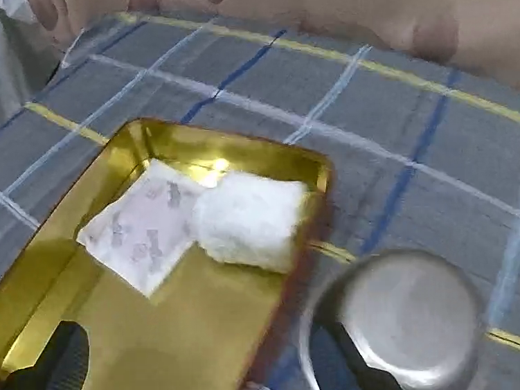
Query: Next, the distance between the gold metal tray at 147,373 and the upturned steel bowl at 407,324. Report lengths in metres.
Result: approximately 0.161 m
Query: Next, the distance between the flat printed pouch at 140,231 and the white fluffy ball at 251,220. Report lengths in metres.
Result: approximately 0.092 m
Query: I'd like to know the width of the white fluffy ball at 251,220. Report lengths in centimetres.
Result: approximately 7.1 cm
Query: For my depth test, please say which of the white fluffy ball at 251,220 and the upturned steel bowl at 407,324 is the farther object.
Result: the white fluffy ball
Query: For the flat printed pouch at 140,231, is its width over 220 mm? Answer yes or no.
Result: no
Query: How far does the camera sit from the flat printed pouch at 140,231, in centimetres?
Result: approximately 31.5 cm
